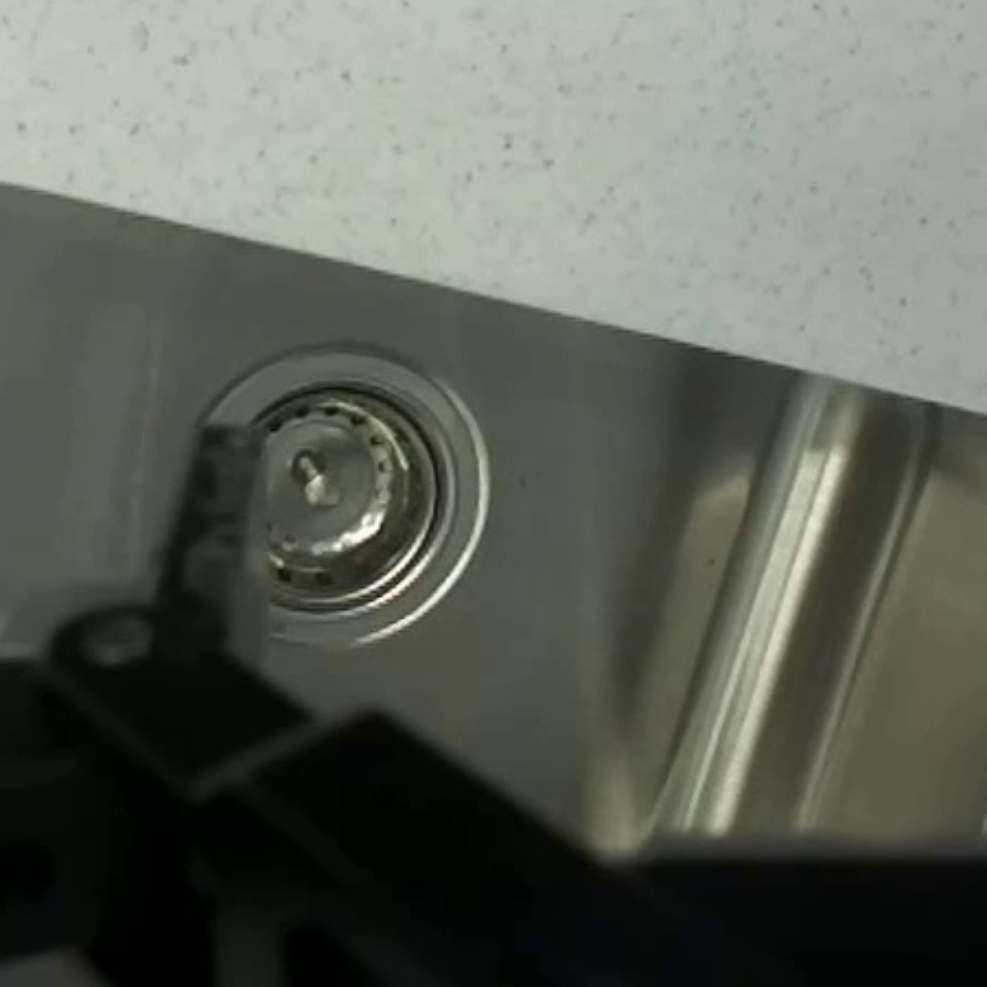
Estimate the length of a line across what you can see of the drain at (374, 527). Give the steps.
Real size ≈ 11.3 cm
Opposite edges: (323, 352), (402, 623)
Size in the image = √((402 − 323)² + (623 − 352)²) = 282 px
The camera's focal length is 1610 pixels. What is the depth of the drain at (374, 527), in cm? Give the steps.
Depth = focal length × real size ÷ size in the image = 1610 × 11.3 ÷ 282 = 64.5 cm
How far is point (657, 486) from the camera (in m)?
0.62
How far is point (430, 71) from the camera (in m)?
0.42
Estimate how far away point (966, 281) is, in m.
0.47
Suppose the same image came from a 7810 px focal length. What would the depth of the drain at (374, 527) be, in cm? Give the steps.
Depth = focal length × real size ÷ size in the image = 7810 × 11.3 ÷ 282 = 313.0 cm
